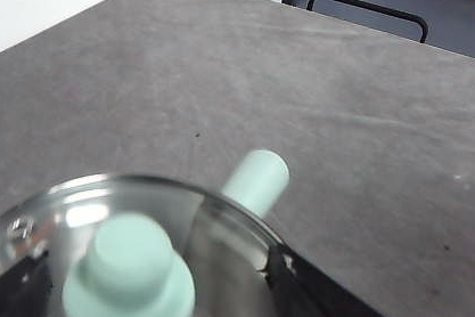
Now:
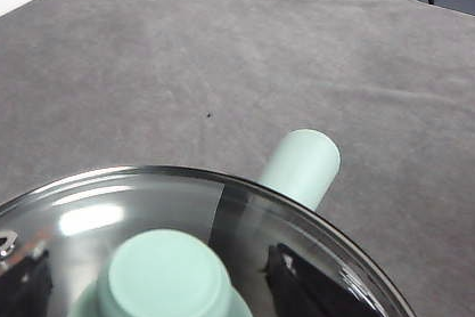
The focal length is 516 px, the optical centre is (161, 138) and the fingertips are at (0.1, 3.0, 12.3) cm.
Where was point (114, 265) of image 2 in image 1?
[100, 237]
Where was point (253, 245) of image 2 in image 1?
[208, 237]
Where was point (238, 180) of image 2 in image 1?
[200, 188]
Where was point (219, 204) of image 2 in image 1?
[186, 207]
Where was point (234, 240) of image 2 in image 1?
[194, 233]
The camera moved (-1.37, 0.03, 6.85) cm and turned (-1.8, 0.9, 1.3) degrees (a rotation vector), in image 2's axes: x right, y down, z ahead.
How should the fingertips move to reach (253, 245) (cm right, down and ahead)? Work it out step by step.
In image 1: (208, 237)
Lens distortion: small
With the camera's turn undone = (208, 237) rotated by (1.8, -0.9, -1.3) degrees = (202, 219)
Shift in x = 202 - 253 = -51 px
Pixels from centre = 202 - 161 = 41 px
Depth = (focal length * move right - pixels from centre * move ahead) / shift = (516 * (-1.37) - 41 * 6.85) / (-51) = (-706.92 - 280.85) / (-51) = -987.77 / (-51) = 19.4 cm
Right of the camera = (x - centre x) * depth / focal length = (253 - 161) * 19.4 / 516 = 3.5 cm
Down from the camera = (y - centre y) * depth / focal length = (245 - 138) * 19.4 / 516 = 4.0 cm
From the fingertips = (right, down, depth) - fingertips = (3.5, 4.0, 19.4) - (0.1, 3.0, 12.3) = (3.4, 1.0, 7.1) cm
Between the fingers? no
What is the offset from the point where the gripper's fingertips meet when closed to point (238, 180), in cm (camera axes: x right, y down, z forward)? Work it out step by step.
In image 1: (200, 188)
Lens distortion: small
With the camera's turn undone = (200, 188) rotated by (1.8, -0.9, -1.3) degrees = (193, 171)
Shift in x = 193 - 238 = -45 px
Pixels from centre = 193 - 161 = 32 px
Depth = (focal length * move right - pixels from centre * move ahead) / shift = (516 * (-1.37) - 32 * 6.85) / (-45) = (-706.92 - 219.2) / (-45) = -926.12 / (-45) = 20.6 cm
Right of the camera = (x - centre x) * depth / focal length = (238 - 161) * 20.6 / 516 = 3.1 cm
Down from the camera = (y - centre y) * depth / focal length = (180 - 138) * 20.6 / 516 = 1.7 cm
From the fingertips = (right, down, depth) - fingertips = (3.1, 1.7, 20.6) - (0.1, 3.0, 12.3) = (3.0, -1.3, 8.3) cm
Between the fingers? no
